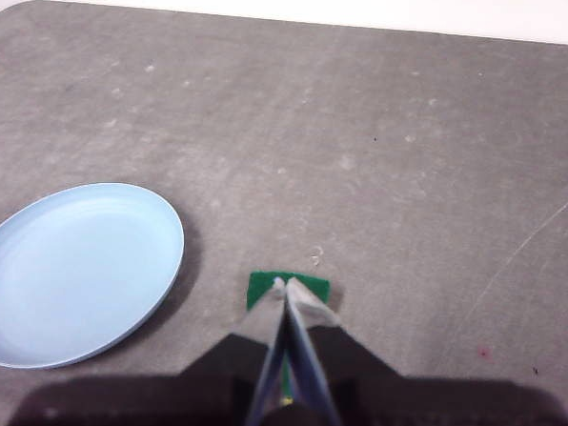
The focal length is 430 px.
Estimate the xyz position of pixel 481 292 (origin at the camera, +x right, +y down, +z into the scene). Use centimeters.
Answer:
(17.0, 6.8, 37.1)

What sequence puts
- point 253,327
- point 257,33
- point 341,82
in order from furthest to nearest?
1. point 257,33
2. point 341,82
3. point 253,327

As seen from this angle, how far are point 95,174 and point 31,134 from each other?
0.14 meters

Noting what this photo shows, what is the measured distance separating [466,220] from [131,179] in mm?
367

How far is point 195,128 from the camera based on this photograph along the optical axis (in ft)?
1.84

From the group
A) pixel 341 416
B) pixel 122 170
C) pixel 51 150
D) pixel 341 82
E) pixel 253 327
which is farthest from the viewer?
pixel 341 82

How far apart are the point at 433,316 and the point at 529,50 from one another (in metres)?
0.49

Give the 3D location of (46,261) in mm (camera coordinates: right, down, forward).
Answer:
(-227, 47, 415)

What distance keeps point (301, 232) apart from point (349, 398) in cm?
36.8

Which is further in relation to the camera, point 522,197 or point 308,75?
point 308,75

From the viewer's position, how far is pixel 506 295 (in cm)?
36.7

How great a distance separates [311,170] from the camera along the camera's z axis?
49.2 centimetres

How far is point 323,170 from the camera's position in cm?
49.0

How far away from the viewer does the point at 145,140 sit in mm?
549

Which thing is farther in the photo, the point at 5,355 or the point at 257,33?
the point at 257,33

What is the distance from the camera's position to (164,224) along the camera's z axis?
42.7cm

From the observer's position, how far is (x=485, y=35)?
2.198 feet

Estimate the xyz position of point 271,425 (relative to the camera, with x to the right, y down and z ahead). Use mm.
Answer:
(-3, 44, 90)

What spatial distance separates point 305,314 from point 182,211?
1.232 ft

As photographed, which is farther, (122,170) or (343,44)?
(343,44)

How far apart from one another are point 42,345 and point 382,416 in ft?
1.23

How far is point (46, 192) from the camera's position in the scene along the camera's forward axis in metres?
0.49

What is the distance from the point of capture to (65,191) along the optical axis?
1.486ft
